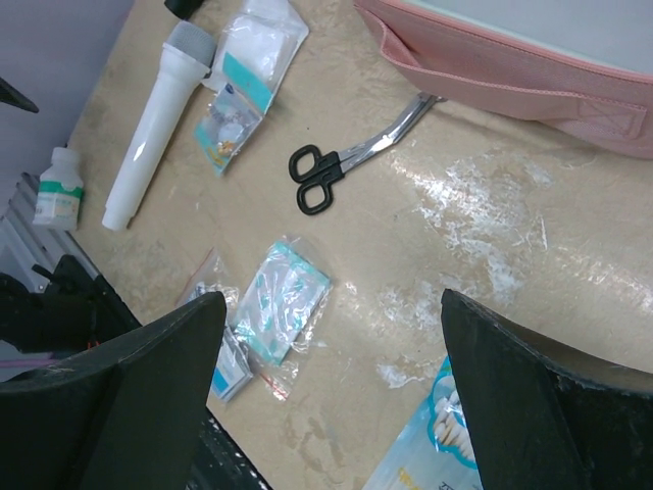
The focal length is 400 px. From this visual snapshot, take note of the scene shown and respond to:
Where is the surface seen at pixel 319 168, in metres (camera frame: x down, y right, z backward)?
(-0.069, -0.012, -0.338)

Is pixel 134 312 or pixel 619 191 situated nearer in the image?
pixel 619 191

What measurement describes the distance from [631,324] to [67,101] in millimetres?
708

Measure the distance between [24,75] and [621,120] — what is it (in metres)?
0.67

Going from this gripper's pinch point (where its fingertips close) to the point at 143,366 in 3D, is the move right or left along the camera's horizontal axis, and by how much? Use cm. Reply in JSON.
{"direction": "left", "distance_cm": 4.0}

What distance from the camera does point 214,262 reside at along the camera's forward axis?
38.0 cm

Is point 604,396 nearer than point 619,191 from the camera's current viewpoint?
Yes

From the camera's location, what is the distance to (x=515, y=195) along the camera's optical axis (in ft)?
0.87

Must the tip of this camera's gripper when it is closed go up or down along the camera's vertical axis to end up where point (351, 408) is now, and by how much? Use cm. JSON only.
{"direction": "down", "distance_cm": 10.0}

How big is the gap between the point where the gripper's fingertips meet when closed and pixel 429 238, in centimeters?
15.9

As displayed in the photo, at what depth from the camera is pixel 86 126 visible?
538 mm

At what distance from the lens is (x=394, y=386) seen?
28.7cm

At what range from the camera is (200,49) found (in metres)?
0.40

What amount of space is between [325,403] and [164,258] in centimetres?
23.4

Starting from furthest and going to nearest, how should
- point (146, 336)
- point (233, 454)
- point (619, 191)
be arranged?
point (233, 454), point (619, 191), point (146, 336)

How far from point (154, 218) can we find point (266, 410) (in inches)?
9.61

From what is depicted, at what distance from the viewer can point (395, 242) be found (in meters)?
0.30

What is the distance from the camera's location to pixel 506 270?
26.2 centimetres

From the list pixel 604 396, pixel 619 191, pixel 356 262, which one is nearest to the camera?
pixel 604 396

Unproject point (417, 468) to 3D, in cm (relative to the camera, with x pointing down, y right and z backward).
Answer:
(14.2, 5.4, -26.0)

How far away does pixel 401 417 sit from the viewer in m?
0.28

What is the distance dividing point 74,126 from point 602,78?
67.3cm

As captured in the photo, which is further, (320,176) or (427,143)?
(320,176)

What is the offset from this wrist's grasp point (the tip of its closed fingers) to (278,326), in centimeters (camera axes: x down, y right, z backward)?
(4.5, -4.6, -18.7)

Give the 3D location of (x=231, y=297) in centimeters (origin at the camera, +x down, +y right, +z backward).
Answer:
(4.2, -9.4, -36.6)

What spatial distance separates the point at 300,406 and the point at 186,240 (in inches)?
8.09

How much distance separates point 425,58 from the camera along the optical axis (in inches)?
10.33
